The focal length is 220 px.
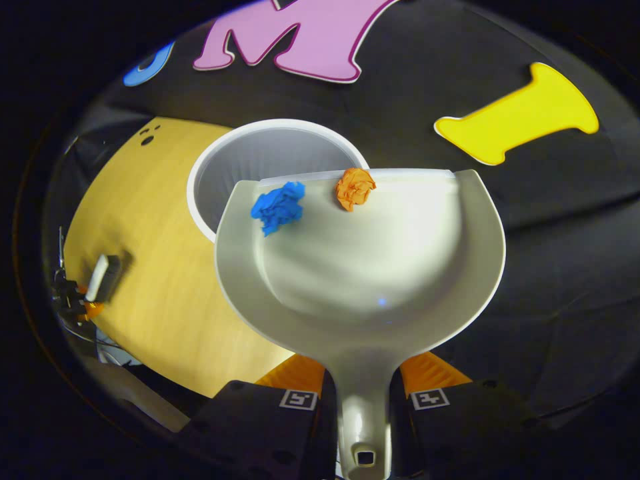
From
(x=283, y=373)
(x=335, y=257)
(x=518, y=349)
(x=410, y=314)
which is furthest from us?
(x=518, y=349)

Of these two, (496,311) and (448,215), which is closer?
(448,215)

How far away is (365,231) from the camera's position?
0.17 meters

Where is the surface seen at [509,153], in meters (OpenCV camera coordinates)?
(0.325, -0.185, 0.238)

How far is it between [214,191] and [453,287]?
30.5cm

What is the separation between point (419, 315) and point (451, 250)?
0.06 m

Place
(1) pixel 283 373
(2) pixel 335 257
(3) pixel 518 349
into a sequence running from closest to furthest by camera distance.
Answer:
(1) pixel 283 373 < (2) pixel 335 257 < (3) pixel 518 349

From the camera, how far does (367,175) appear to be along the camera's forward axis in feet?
0.56

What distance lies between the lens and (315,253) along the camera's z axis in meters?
0.17

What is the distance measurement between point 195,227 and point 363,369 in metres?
0.48

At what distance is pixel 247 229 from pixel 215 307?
1.015 feet

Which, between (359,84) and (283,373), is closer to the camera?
(283,373)

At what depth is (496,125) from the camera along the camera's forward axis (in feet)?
0.66

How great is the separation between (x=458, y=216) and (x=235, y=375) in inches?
19.38

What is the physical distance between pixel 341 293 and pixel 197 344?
0.40 meters

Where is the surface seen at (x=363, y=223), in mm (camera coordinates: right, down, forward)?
(35, -16, 171)

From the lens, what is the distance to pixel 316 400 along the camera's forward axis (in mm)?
62

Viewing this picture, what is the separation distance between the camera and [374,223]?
0.17m

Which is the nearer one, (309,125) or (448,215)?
(448,215)

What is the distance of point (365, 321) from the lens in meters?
0.14

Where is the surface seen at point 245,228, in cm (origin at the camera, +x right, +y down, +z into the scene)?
(-6.6, -1.2, 17.9)

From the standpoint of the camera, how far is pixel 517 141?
0.20 metres

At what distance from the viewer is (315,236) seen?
0.581 feet
